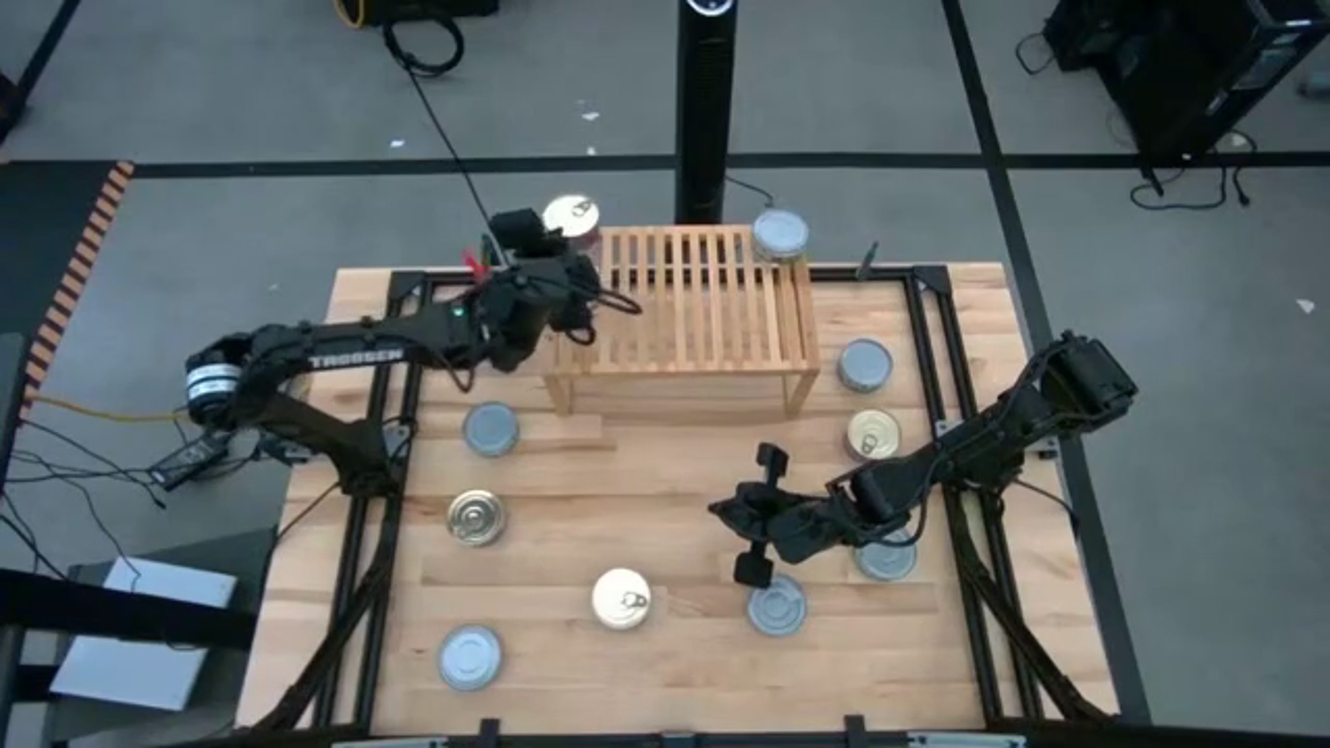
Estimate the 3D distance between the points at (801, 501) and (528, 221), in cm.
47.2
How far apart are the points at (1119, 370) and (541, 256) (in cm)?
64.8
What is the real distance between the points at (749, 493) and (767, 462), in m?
0.082
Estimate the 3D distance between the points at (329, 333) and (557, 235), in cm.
30.9
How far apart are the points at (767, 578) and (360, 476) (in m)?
0.567
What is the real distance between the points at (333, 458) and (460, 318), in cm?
31.3
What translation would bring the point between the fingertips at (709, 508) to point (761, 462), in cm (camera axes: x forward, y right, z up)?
-5.6, 6.4, 7.1
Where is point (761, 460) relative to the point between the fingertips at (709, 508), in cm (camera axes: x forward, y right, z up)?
-5.4, 6.4, 7.4
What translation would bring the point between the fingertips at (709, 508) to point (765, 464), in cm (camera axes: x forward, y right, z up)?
-5.8, 6.9, 6.9
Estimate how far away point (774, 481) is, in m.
0.877
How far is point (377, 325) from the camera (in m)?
0.710
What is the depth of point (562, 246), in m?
0.896
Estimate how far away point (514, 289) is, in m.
0.697
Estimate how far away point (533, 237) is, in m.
0.787
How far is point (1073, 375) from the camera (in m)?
0.682
